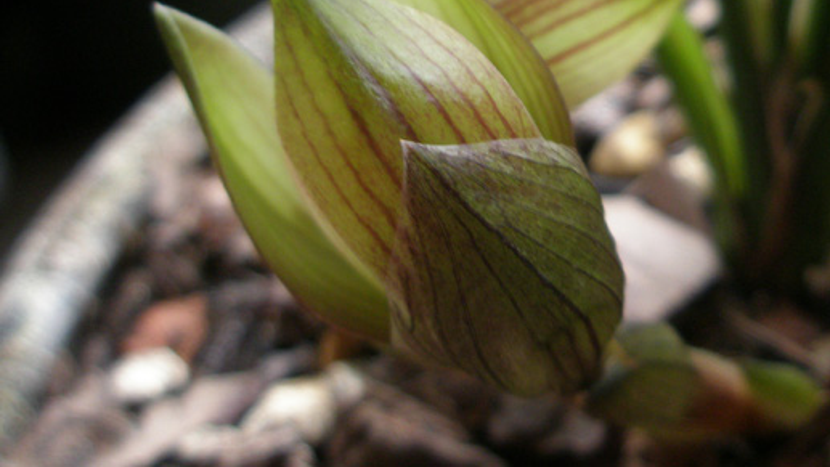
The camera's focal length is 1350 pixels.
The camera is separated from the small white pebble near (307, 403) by 12.9 centimeters.
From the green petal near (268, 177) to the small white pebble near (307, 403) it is 4.8 centimeters.
